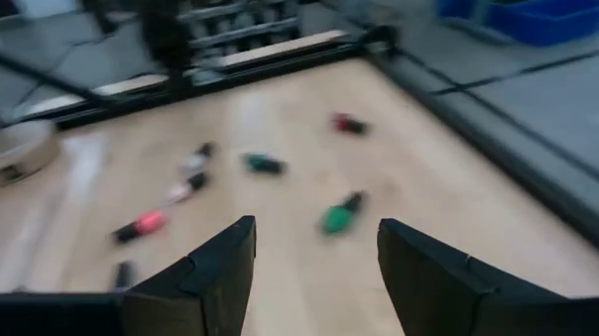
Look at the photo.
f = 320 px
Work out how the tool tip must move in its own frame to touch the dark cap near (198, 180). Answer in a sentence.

The gripper should go 12.0 centimetres to the left, 9.7 centimetres down and 28.9 centimetres forward.

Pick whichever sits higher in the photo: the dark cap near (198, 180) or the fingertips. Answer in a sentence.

In the photo, the dark cap near (198, 180) appears higher than the fingertips.

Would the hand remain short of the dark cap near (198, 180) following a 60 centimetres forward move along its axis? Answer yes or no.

no

